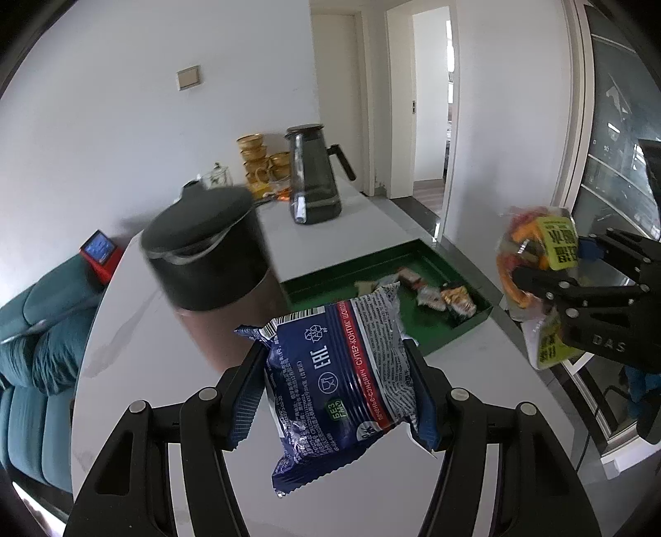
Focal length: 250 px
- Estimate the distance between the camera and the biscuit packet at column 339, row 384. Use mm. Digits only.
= 81
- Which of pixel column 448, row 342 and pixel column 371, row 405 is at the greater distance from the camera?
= pixel column 448, row 342
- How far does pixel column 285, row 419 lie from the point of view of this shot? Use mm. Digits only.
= 81
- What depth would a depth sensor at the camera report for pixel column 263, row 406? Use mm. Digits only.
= 305
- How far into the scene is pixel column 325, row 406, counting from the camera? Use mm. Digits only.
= 80
